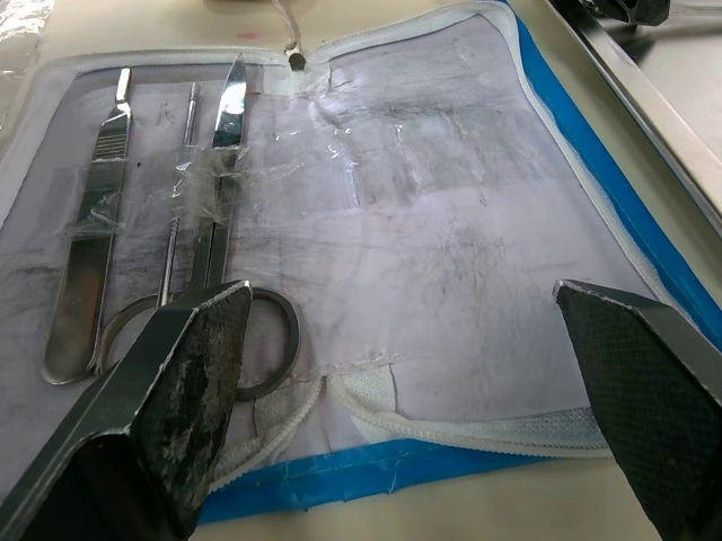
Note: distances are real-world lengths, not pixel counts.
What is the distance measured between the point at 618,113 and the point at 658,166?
0.082 ft

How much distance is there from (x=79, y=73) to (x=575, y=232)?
6.99 inches

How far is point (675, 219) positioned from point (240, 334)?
115 mm

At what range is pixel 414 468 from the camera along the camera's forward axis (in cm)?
8.6

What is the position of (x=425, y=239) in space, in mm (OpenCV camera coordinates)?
(17, -7, 114)

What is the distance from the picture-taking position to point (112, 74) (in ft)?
0.524

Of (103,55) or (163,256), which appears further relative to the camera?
(103,55)

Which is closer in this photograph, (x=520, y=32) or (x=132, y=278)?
(x=132, y=278)

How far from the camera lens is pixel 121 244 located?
0.377 ft

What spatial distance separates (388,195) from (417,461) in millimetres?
68

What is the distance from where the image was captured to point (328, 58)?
0.162m

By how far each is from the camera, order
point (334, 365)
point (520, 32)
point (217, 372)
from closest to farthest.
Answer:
1. point (217, 372)
2. point (334, 365)
3. point (520, 32)

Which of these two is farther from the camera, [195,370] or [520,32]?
[520,32]

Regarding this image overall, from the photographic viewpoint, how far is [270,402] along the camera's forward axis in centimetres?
9.2

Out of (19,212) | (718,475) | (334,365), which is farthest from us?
(19,212)

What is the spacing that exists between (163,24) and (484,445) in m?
0.201

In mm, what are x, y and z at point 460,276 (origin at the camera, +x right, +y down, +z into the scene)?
(25, 3, 109)

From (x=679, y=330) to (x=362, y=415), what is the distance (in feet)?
0.190

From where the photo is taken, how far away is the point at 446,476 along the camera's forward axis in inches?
3.37

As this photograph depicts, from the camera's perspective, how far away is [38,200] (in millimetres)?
123

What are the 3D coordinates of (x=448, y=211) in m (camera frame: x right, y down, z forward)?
(0.024, -0.015, 0.118)

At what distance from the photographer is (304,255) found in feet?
0.375

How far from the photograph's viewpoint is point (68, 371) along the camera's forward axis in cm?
9.5
